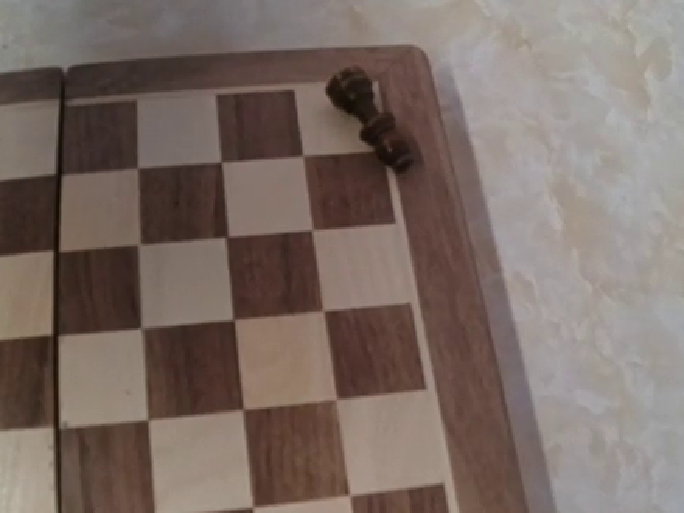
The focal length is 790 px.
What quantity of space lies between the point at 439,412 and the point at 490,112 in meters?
0.14

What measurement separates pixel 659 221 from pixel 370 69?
13.6 cm

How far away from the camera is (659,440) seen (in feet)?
0.91

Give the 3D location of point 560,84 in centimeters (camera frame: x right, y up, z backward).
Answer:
(9.8, 7.8, -34.7)

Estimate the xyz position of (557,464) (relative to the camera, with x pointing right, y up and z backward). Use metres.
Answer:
(0.077, -0.074, -0.271)

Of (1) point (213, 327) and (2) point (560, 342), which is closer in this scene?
(1) point (213, 327)

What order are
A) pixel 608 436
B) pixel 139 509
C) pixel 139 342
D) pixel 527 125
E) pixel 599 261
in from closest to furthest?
pixel 139 509, pixel 139 342, pixel 608 436, pixel 599 261, pixel 527 125

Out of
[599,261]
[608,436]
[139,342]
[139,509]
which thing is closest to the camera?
[139,509]

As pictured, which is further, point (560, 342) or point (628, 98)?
point (628, 98)

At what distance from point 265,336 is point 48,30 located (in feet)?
0.61

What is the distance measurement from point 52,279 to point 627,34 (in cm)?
28.4

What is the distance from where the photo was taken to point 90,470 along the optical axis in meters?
0.23

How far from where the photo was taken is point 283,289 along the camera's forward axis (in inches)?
10.43

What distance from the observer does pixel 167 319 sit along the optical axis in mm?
257

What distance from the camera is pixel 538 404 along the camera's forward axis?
11.04 inches

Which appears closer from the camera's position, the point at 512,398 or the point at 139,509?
the point at 139,509

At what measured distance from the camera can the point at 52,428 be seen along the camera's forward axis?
0.24 meters

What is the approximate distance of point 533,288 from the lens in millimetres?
301

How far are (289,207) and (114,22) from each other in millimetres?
137

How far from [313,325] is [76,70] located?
5.45 inches

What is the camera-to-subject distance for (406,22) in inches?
13.99

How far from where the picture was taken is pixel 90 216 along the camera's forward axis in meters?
0.27

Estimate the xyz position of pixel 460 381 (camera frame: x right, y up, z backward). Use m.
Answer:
(0.039, -0.041, -0.256)
